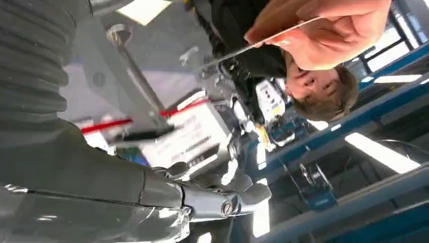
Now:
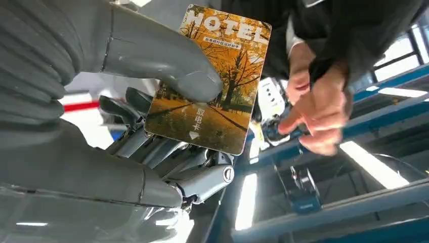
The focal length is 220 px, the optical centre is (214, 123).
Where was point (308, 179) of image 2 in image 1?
[319, 175]
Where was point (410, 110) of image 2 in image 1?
[408, 95]
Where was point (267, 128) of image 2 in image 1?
[271, 129]
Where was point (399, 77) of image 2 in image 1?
[392, 65]
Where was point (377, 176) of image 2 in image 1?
[387, 163]
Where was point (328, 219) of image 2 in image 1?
[346, 212]
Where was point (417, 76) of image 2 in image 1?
[409, 61]
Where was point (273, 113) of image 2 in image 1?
[275, 114]
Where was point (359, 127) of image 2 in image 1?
[362, 118]
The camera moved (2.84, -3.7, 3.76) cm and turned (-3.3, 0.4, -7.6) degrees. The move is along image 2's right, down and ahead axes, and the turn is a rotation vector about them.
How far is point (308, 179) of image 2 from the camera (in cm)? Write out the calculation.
In image 1: (319, 175)
Lens distortion: small
With the camera's turn undone = (319, 175) rotated by (3.3, -0.4, 7.6) degrees = (309, 175)
Shift in y = 175 − 179 = -4 px, too small to triangulate
Depth by eye ≈ 201.4 cm
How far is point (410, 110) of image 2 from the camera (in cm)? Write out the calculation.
In image 1: (408, 95)
Lens distortion: small
With the camera's turn undone = (408, 95) rotated by (3.3, -0.4, 7.6) degrees = (409, 108)
Shift in y = 108 − 110 = -2 px, too small to triangulate
Depth by eye ≈ 342.4 cm
